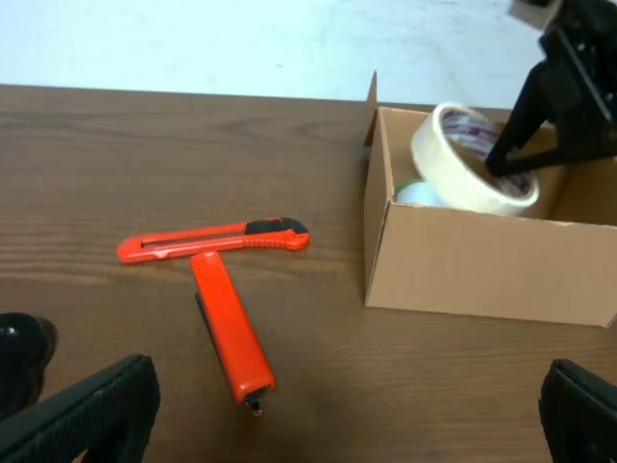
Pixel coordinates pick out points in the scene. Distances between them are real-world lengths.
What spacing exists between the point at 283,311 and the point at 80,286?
0.147 meters

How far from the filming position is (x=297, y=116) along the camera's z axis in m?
0.557

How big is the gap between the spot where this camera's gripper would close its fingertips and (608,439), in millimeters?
52

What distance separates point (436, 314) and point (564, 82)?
0.175m

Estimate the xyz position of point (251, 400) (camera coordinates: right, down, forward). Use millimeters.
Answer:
(-31, 93, 233)

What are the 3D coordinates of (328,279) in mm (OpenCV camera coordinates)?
(16, 38, 330)

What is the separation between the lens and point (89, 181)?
417 millimetres

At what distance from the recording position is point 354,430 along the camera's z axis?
238 millimetres

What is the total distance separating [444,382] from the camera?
0.262 m

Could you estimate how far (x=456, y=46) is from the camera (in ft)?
1.878

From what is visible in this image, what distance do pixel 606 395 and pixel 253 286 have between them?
0.876 feet

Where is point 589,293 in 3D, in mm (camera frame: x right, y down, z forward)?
(199, 44, 277)

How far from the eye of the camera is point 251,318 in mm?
298

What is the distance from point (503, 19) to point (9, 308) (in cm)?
63.4

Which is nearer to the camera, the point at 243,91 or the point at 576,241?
the point at 576,241

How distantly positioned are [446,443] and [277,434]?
9.7cm

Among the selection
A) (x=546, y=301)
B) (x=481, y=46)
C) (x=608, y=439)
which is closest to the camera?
(x=608, y=439)

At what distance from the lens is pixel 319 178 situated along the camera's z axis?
1.456 ft

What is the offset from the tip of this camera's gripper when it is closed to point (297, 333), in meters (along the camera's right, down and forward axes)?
(-0.015, 0.036, 0.193)

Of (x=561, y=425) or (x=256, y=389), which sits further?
(x=256, y=389)

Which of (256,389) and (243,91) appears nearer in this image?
(256,389)

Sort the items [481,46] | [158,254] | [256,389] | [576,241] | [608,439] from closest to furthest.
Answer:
1. [608,439]
2. [256,389]
3. [576,241]
4. [158,254]
5. [481,46]

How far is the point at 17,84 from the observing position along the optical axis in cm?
58.0

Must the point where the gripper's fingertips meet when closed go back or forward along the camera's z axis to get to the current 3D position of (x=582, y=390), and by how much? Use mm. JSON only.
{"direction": "back", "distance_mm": 19}

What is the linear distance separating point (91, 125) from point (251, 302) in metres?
0.334

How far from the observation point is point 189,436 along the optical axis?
233 mm

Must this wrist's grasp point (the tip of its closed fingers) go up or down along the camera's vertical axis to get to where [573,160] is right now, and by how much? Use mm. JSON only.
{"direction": "up", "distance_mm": 76}
